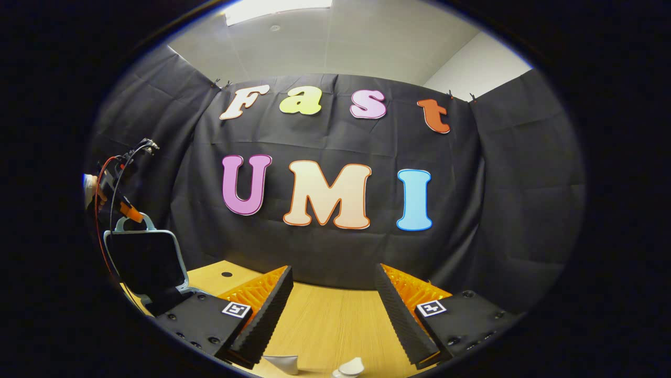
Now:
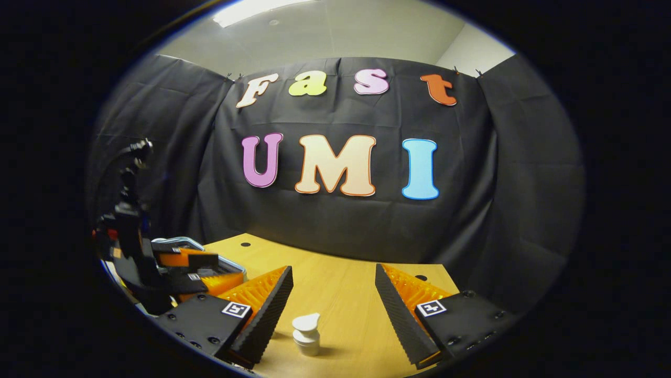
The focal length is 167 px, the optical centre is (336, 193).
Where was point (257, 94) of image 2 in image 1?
[244, 107]
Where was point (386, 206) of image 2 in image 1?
[380, 238]
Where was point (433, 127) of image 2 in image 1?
[428, 157]
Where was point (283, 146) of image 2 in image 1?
[271, 170]
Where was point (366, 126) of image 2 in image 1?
[361, 154]
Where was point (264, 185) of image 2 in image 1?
[247, 213]
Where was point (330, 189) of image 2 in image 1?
[322, 221]
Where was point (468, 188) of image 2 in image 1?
[458, 216]
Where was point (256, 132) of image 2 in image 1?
[239, 150]
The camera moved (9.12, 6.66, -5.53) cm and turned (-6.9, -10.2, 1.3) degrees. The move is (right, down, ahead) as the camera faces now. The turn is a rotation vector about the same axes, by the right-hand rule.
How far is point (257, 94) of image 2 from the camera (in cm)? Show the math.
Match in image 1: (244, 107)
Lens distortion: too large to triangulate
Depth by eye: about 82.9 cm
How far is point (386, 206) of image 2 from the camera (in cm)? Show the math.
Match in image 1: (380, 238)
Lens distortion: too large to triangulate
Depth by eye: about 68.6 cm
